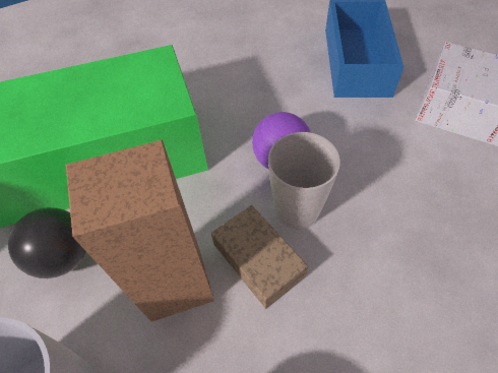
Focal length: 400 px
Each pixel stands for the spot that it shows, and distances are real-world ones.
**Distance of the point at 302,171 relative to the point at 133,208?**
19.1 centimetres

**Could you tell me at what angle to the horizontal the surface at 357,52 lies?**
0°

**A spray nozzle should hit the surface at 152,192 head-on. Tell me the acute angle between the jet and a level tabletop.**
90°

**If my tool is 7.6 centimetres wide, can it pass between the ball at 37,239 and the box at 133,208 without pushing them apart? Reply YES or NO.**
NO

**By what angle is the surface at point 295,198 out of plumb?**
4°

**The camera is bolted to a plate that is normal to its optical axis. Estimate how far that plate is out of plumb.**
57°

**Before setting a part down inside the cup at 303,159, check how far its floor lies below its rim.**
7.5 centimetres

